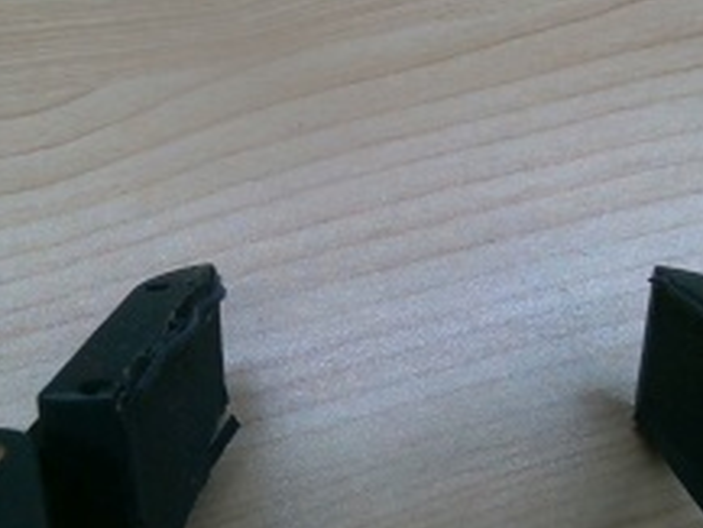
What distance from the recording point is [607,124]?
13.7 centimetres

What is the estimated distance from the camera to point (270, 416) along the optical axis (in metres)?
0.108

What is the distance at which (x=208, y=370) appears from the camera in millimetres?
88

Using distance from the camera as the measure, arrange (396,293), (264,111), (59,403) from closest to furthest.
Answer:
(59,403) → (396,293) → (264,111)

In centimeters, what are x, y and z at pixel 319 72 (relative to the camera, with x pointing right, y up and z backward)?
(-0.6, 3.9, -14.4)

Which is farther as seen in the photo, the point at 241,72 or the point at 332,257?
the point at 241,72

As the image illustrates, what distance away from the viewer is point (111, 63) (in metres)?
0.146

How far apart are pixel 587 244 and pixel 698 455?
0.052 m

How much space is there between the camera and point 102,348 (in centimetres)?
7.2

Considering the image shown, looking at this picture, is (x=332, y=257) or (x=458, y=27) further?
(x=458, y=27)

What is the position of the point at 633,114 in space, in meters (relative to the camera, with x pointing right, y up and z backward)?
(0.056, 0.029, -0.138)

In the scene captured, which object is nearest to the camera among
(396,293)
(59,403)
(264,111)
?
(59,403)

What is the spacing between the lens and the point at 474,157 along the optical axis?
0.133 metres

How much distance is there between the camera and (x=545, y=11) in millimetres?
153

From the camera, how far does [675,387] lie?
0.081m

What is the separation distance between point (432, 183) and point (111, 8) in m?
0.082

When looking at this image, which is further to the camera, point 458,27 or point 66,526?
point 458,27

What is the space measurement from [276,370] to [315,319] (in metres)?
0.011

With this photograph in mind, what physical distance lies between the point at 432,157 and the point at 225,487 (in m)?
0.070

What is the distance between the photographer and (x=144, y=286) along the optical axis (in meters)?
0.087

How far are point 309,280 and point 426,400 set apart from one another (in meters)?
0.028

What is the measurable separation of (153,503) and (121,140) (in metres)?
0.085

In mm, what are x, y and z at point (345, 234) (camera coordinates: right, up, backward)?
(-1, 5, -124)
